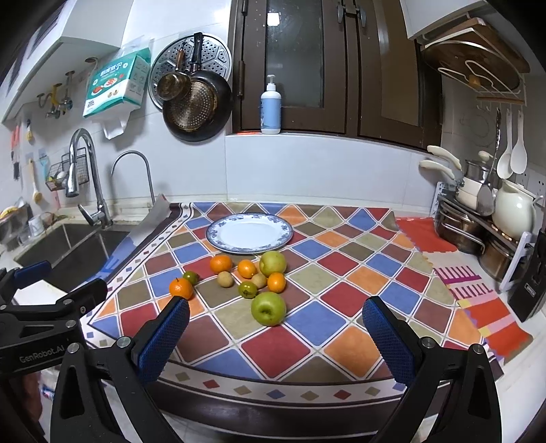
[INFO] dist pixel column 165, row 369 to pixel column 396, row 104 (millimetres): 888
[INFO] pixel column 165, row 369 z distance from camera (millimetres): 198
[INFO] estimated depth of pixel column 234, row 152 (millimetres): 583
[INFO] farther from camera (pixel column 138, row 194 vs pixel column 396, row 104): pixel column 138, row 194
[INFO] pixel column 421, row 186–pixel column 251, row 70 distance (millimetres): 686
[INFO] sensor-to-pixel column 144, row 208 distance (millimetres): 662
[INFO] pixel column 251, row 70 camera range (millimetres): 512
